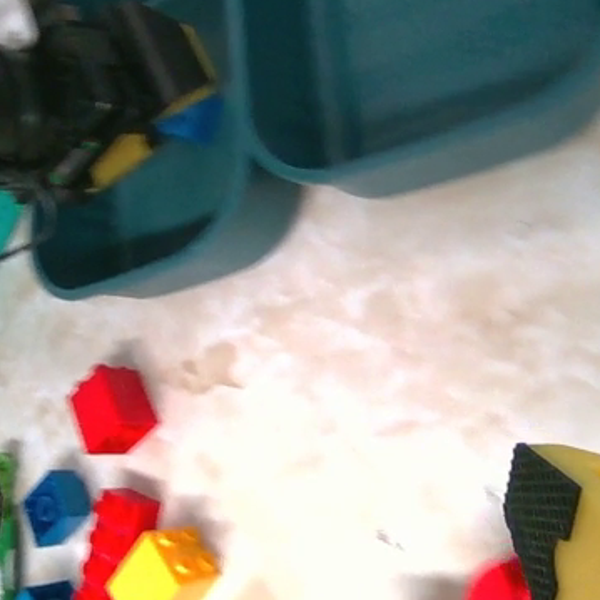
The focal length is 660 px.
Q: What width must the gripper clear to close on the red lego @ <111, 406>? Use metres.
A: Roughly 0.042 metres
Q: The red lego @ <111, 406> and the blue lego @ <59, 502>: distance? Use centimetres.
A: Roughly 7.2 centimetres
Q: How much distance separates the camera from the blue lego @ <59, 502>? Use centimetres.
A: Roughly 37.8 centimetres
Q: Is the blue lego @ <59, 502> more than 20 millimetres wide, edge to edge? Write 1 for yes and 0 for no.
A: 1
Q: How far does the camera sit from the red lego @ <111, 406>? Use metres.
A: Roughly 0.360 metres
